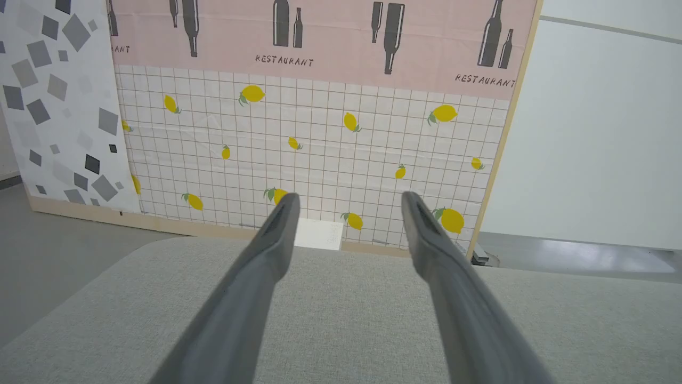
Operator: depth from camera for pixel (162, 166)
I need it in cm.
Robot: Around 94.9 cm
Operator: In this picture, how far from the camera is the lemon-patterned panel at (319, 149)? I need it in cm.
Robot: Around 87.2 cm
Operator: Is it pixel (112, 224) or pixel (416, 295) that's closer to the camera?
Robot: Pixel (416, 295)
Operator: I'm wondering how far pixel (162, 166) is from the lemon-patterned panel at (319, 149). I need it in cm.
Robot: Around 59.0 cm
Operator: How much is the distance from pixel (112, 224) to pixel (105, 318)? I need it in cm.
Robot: Around 106.7 cm
